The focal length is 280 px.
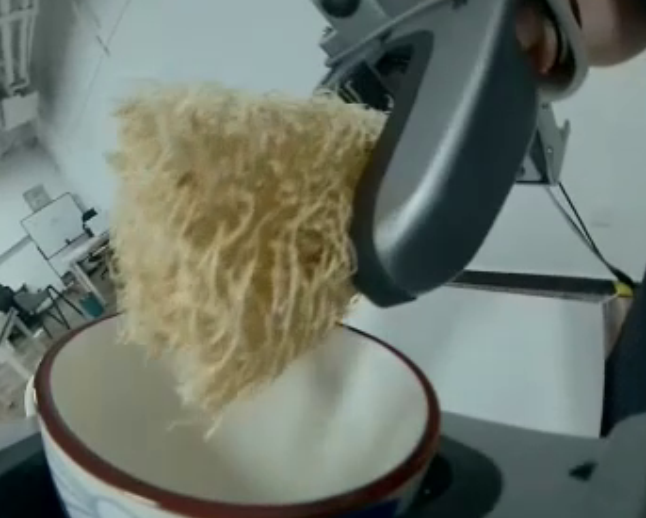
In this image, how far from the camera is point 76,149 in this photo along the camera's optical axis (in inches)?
112.56

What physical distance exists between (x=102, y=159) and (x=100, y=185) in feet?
2.47

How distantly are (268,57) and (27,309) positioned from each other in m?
3.81

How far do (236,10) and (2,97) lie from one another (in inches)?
131.32

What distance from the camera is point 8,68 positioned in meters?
1.29

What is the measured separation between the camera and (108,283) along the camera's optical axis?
3.45m

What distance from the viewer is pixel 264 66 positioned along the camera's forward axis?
4.078ft

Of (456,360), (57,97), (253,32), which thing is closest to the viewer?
(456,360)

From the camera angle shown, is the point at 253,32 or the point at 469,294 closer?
the point at 469,294

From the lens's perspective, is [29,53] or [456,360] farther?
[29,53]

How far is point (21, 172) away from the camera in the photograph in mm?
3195

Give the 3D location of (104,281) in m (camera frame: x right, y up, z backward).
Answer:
(-3.401, -0.362, -3.600)

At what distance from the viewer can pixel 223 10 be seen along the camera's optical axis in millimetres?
1091

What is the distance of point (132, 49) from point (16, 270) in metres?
4.90

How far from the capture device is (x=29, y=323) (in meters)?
2.98

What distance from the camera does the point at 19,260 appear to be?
128.15 inches

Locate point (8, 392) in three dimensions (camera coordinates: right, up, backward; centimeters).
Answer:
(-334.4, -157.0, -170.2)
